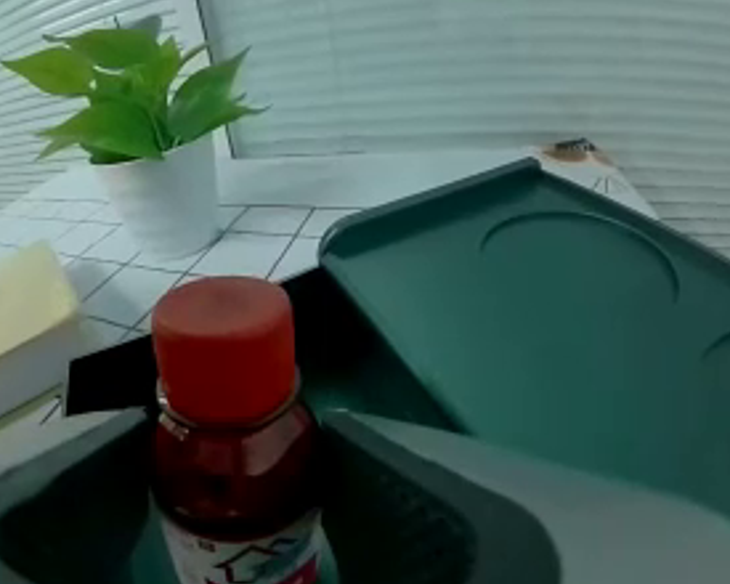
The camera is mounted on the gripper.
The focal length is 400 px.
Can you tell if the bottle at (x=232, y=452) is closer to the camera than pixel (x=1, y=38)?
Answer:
Yes.
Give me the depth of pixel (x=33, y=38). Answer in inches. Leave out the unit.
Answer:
16.1
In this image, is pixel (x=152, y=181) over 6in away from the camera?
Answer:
Yes.
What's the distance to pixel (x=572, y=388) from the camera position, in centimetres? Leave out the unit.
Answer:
13.1
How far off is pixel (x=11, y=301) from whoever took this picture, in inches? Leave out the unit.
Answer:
7.6
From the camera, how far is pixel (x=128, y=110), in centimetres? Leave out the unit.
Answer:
21.3
